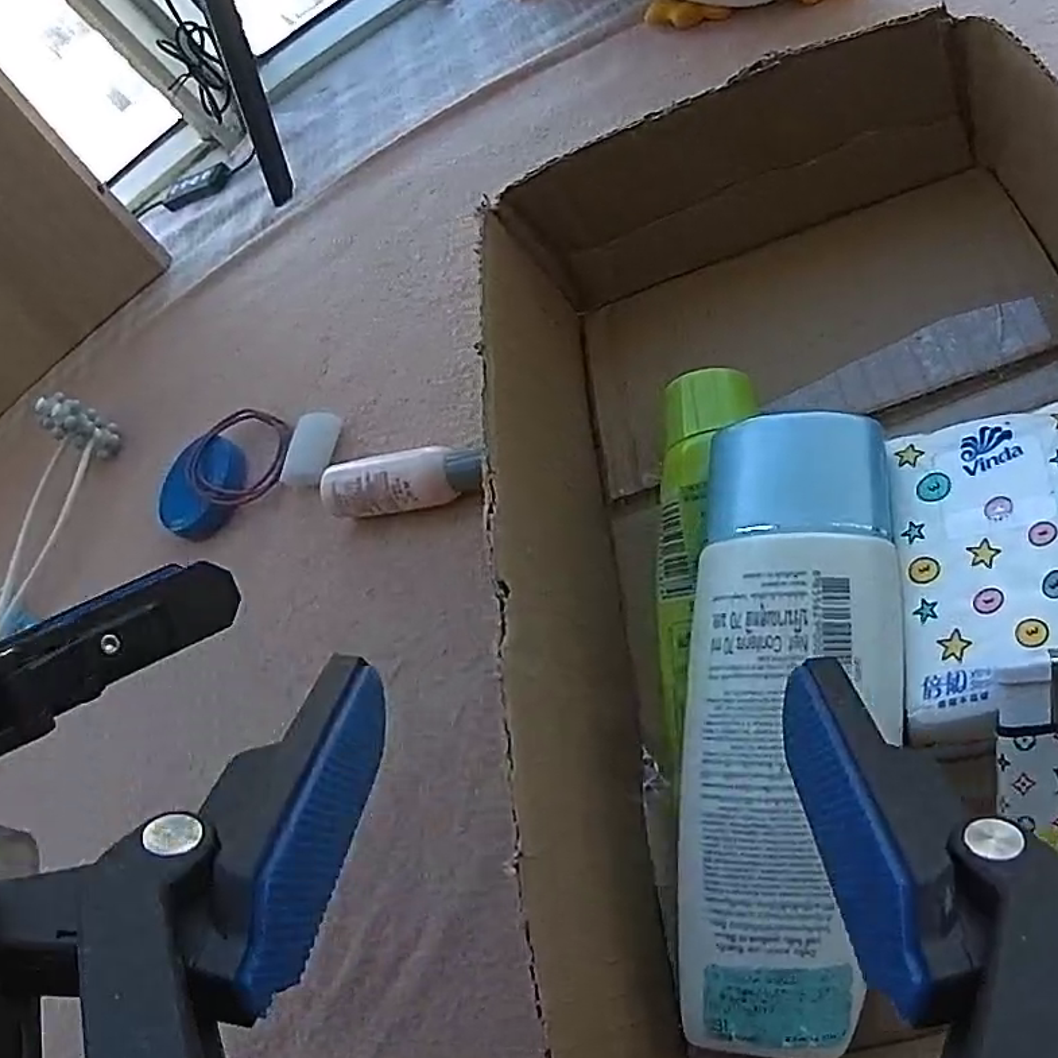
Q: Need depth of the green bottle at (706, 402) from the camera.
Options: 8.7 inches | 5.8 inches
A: 8.7 inches
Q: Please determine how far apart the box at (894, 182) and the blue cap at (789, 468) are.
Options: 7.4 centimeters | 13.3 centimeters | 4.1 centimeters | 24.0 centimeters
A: 13.3 centimeters
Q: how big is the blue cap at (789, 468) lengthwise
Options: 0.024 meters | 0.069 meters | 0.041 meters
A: 0.041 meters
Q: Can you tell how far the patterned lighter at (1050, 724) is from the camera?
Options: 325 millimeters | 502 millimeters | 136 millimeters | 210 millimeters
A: 136 millimeters
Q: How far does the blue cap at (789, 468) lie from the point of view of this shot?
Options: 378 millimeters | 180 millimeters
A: 180 millimeters
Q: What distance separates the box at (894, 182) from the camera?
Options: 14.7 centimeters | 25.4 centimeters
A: 25.4 centimeters
